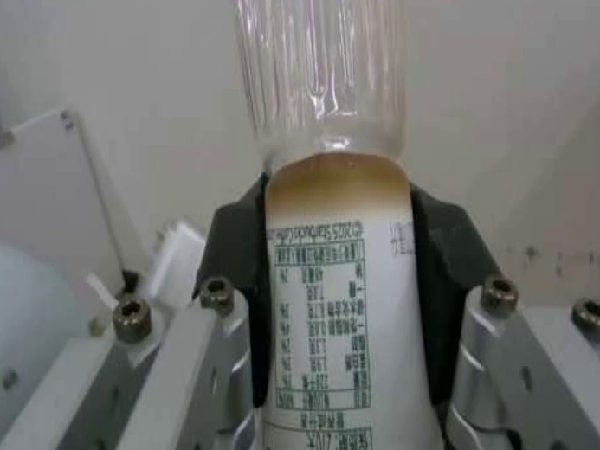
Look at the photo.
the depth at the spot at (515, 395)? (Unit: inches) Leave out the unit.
3
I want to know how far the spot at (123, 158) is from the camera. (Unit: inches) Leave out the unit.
39
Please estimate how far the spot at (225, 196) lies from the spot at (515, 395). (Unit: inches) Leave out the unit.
33
